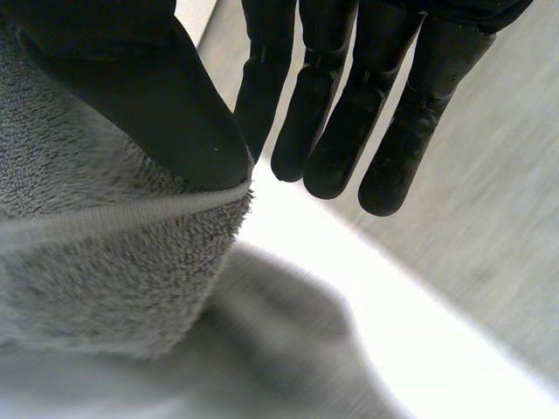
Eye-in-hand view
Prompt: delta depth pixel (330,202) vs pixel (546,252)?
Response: About 18.0 centimeters

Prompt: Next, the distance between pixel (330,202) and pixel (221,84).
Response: About 40.4 centimeters

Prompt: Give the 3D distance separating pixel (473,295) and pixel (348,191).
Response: About 26.4 centimeters

